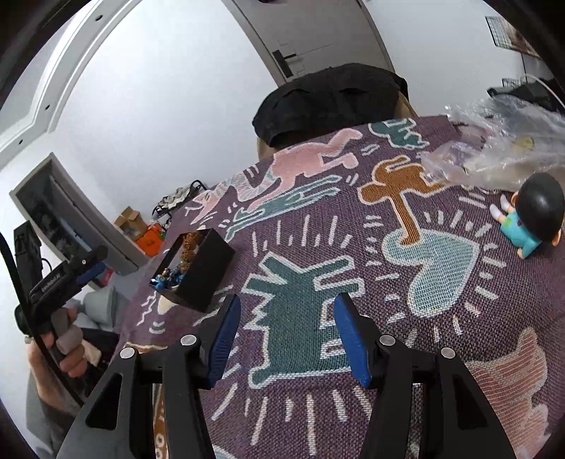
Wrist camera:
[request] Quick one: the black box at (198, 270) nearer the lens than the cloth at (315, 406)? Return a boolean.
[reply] false
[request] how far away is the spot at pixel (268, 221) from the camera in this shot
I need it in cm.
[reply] Somewhere near 36.9 centimeters.
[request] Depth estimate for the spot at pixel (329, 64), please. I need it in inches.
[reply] That's 45.3 inches.
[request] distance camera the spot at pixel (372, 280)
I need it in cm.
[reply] Roughly 21.1 centimeters from the viewpoint.
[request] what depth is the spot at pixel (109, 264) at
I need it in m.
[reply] 2.522 meters.
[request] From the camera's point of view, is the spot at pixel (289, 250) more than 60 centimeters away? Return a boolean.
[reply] false
